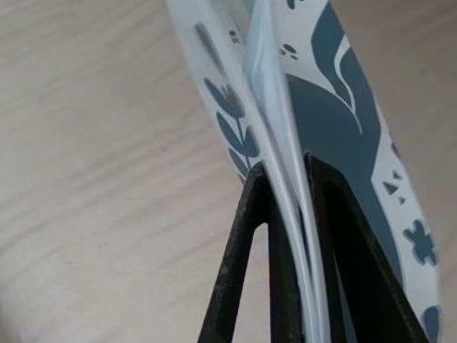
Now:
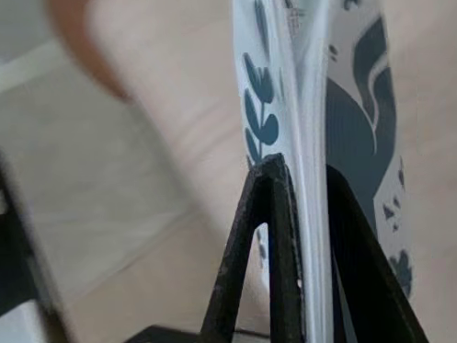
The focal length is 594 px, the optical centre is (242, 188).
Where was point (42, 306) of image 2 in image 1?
out of view
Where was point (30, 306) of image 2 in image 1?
out of view
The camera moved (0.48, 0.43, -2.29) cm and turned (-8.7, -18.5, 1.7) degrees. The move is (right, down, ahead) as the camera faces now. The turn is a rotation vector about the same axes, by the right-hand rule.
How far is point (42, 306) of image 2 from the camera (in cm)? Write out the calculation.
Same point in image 1: out of view, so can't triangulate
Estimated depth ≈ 53.7 cm
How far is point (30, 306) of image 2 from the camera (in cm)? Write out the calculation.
Same point in image 1: out of view, so can't triangulate
Estimated depth ≈ 53.3 cm
